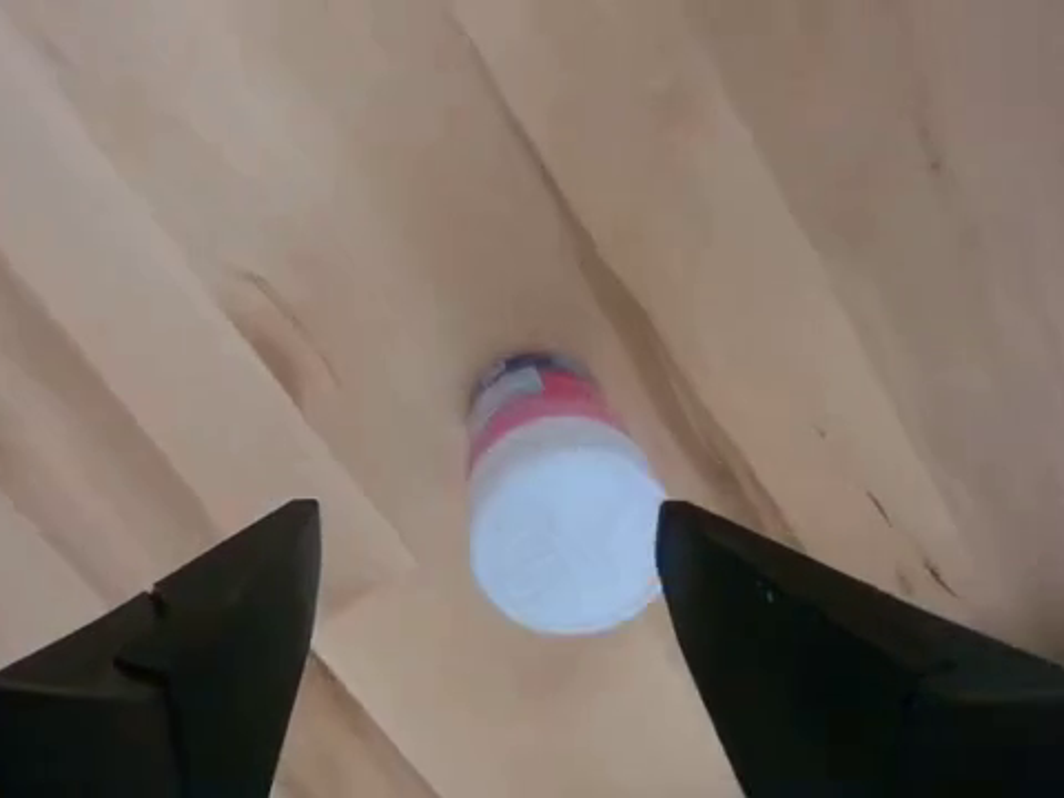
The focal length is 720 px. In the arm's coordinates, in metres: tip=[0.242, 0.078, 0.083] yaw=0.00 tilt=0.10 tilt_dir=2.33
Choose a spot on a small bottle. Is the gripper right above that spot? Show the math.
Small bottle: pixel (557, 522)
Where the gripper would land: (496, 469)
Error right in the image ~ 0.011 m
Error up in the image ~ -0.008 m
Image right, in the arm's axes = (cos(yaw), sin(yaw)) = (cos(0.00), sin(0.00)) = (1.000, 0.000)
Image up, in the arm's axes = (-sin(yaw), cos(yaw)) = (0.000, 1.000)
Move = error right * image right + error up * image up = 0.011 * (1.000, 0.000) + (-0.008) * (0.000, 1.000) = (0.011, -0.008) m
Goal = tip + move = (0.242, 0.078) + (0.011, -0.008) = (0.253, 0.070) m
Length of the move = sqrt(0.011**2 + (-0.008)**2) = 0.014 m
Lined up (within 0.02 m)? 0.014 < 0.02, so yes
